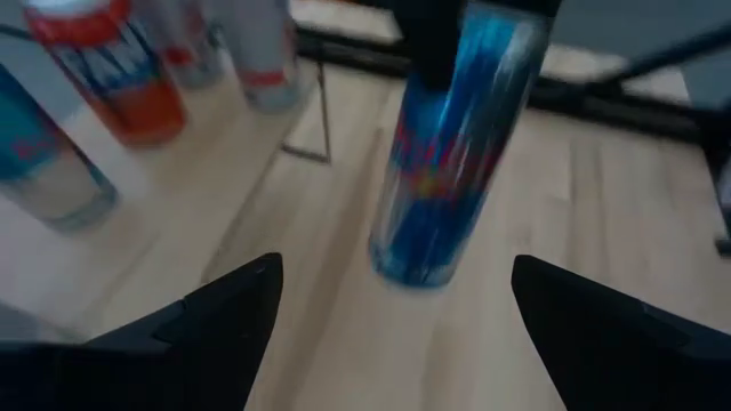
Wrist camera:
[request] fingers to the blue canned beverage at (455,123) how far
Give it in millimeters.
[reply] Straight-line range from the fingertips to the blue canned beverage at (455,123): 72 millimeters.
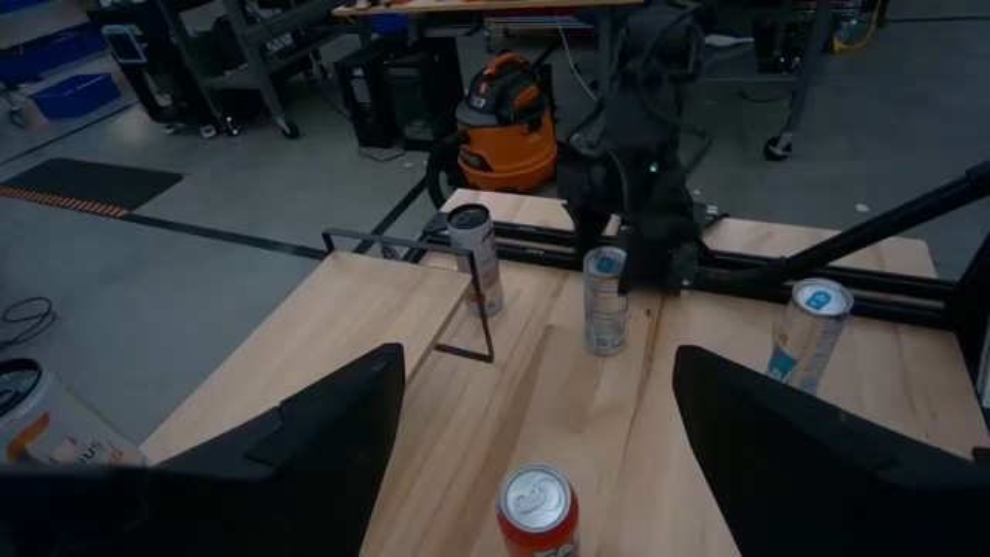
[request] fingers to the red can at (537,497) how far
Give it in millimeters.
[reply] Straight-line range from the fingertips to the red can at (537,497): 310 millimeters.
